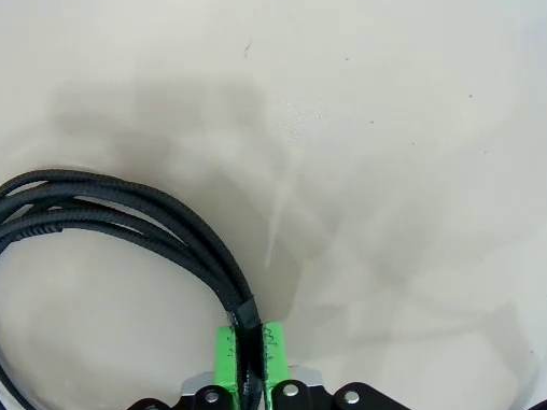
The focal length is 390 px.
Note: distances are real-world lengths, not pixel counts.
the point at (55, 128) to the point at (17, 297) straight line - 8.2 cm.
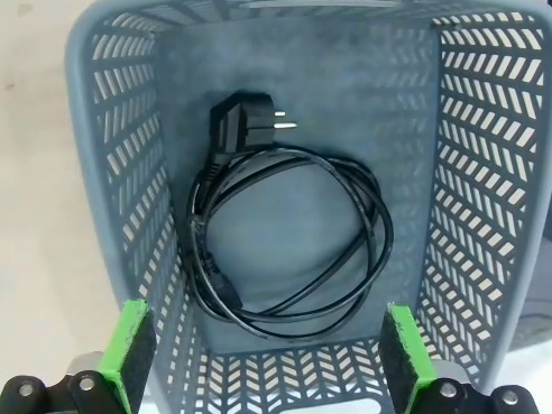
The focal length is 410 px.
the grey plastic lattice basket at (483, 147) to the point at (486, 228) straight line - 5.2 cm.
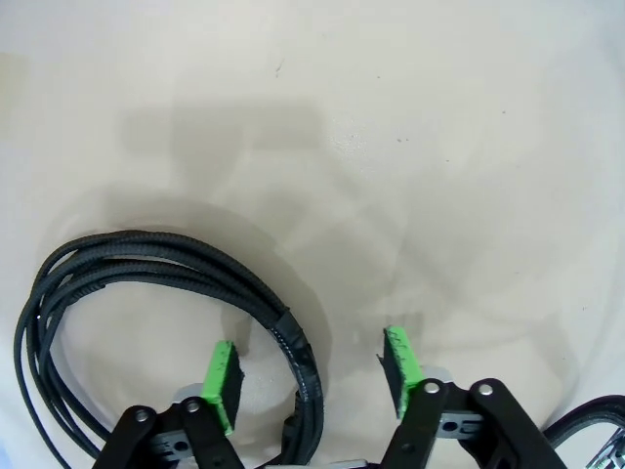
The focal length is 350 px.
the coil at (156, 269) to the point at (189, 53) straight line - 8.4 cm.
